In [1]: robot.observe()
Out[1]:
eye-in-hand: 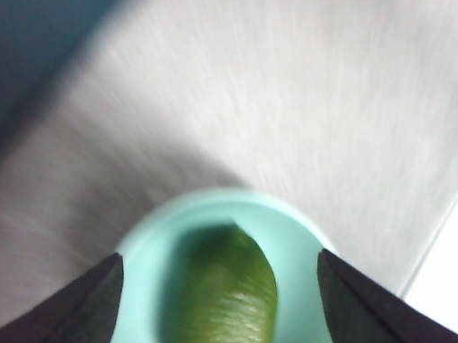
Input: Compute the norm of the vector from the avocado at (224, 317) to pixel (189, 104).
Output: 12.6 centimeters
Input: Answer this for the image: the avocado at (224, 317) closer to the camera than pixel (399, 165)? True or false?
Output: true
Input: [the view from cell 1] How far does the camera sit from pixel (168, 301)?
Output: 21.1 centimeters
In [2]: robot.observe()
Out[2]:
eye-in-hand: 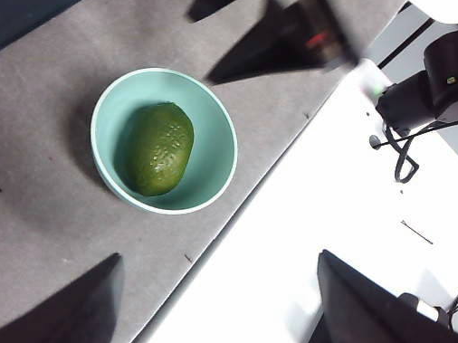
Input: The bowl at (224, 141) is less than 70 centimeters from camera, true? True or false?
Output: true
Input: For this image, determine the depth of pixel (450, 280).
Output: 50.7 centimeters
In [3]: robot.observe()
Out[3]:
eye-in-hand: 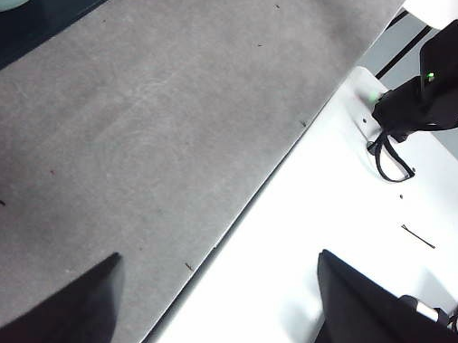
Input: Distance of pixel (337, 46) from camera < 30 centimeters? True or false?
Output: false
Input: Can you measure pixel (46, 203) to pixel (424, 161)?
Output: 46.8 centimeters
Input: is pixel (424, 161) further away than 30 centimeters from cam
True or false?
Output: true
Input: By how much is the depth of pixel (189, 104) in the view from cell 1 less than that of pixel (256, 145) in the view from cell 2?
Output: 17.9 centimeters
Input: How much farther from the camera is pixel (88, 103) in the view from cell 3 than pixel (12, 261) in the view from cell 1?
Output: 15.4 centimeters
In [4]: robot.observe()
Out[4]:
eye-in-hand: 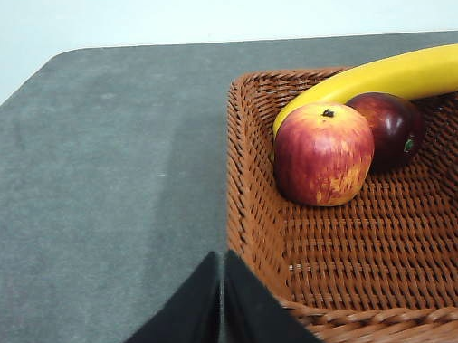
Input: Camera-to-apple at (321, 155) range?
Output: 27.4 centimeters
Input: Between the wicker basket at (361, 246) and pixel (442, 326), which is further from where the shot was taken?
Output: the wicker basket at (361, 246)
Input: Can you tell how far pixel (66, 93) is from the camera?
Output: 54.8 centimeters
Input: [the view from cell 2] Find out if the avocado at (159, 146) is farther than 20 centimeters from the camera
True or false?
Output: true
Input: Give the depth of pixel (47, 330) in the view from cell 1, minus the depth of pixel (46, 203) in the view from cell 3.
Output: -24.8 centimeters
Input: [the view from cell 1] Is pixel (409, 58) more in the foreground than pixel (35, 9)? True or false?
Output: false
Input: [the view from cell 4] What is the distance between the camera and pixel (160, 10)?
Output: 66.0 centimeters
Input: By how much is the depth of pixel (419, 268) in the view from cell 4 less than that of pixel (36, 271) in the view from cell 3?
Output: 5.0 centimeters
